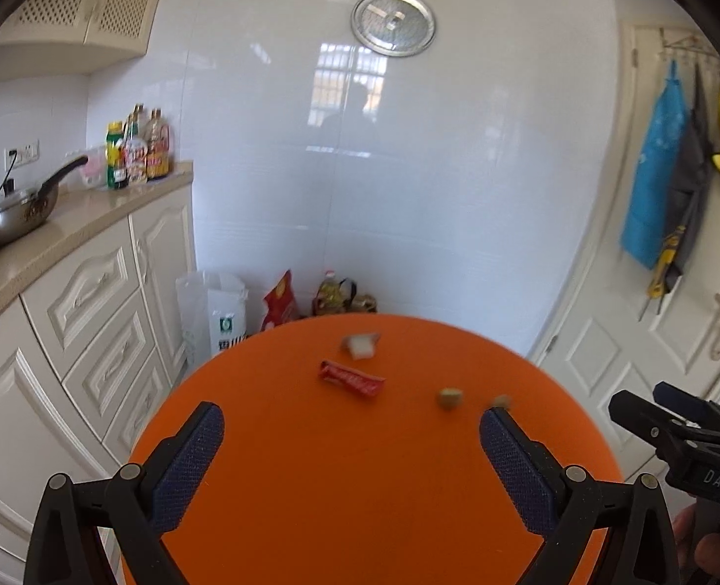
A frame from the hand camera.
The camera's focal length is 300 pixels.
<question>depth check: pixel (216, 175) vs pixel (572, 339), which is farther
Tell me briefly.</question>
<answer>From the camera's viewpoint, the farther of pixel (216, 175) and pixel (572, 339) is pixel (572, 339).</answer>
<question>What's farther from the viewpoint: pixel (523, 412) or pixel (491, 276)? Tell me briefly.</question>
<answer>Comparing pixel (523, 412) with pixel (491, 276), the object at greater depth is pixel (491, 276).</answer>
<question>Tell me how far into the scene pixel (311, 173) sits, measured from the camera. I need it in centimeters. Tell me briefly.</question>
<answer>Pixel (311, 173) appears at a camera distance of 116 centimeters.</answer>
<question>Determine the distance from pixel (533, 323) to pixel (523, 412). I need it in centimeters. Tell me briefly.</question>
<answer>Straight-line distance, pixel (533, 323) to pixel (523, 412): 137 centimeters.</answer>
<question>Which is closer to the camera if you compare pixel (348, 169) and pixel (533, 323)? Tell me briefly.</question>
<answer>Between pixel (348, 169) and pixel (533, 323), the one closer to the camera is pixel (348, 169).</answer>
